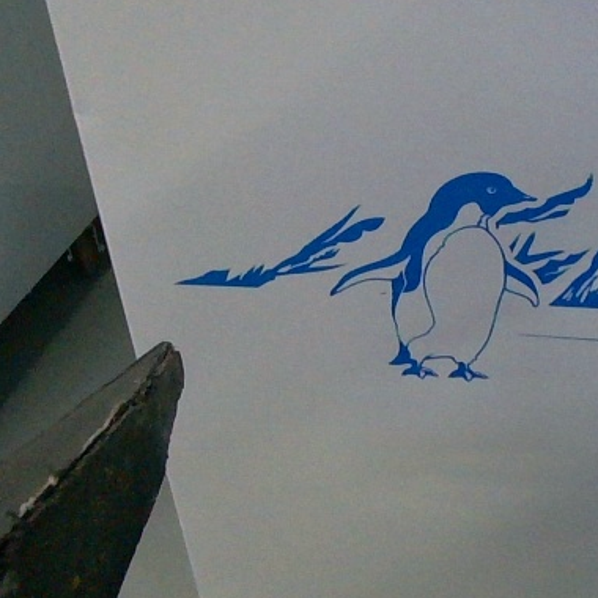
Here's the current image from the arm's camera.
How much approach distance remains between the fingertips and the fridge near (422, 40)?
Around 0.166 m to go.
